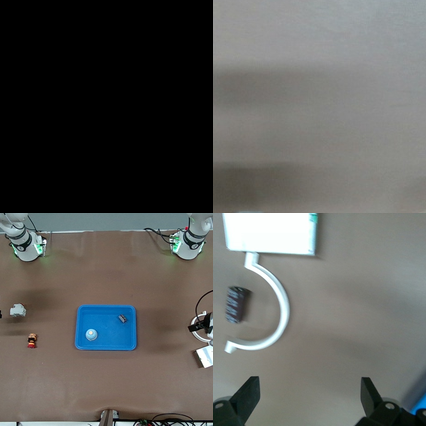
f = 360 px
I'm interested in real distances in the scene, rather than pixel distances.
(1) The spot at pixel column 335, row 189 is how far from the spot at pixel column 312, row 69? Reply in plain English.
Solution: Looks like 9.9 cm.
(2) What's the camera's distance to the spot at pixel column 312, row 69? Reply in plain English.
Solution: It's 27.3 cm away.
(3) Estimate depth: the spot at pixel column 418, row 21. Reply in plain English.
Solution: Roughly 26.8 cm from the viewpoint.
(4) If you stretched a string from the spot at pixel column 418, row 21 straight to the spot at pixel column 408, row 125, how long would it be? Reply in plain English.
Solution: Roughly 7.9 cm in a straight line.
